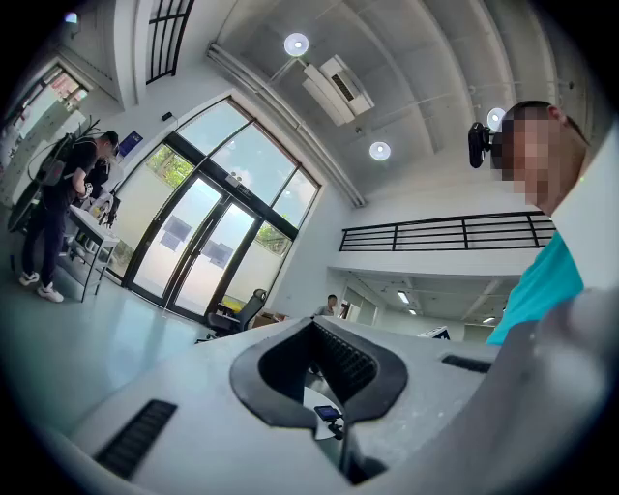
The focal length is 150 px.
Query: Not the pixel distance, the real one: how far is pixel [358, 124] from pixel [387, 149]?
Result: 1.39 m.
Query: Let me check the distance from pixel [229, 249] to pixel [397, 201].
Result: 4.42 m.
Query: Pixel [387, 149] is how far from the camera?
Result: 2.91 m.
